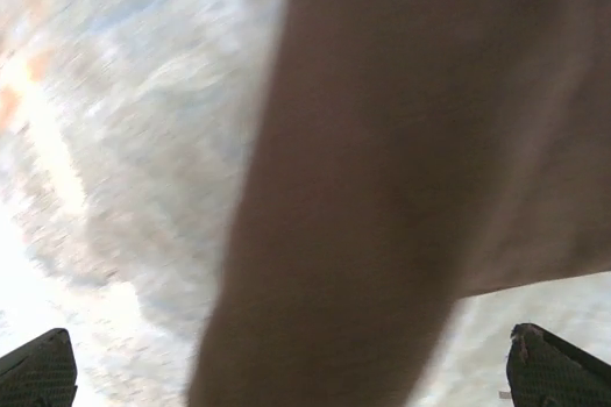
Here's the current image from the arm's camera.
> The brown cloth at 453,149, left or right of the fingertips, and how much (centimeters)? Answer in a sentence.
The side-to-side move that centers the gripper on the brown cloth at 453,149 is 6.4 cm right.
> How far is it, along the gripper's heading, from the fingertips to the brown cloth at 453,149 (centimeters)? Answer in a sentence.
For the fingertips to be even with the brown cloth at 453,149, the arm must advance 9.5 cm.
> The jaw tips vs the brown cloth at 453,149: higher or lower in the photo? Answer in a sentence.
The jaw tips are lower in the photo.
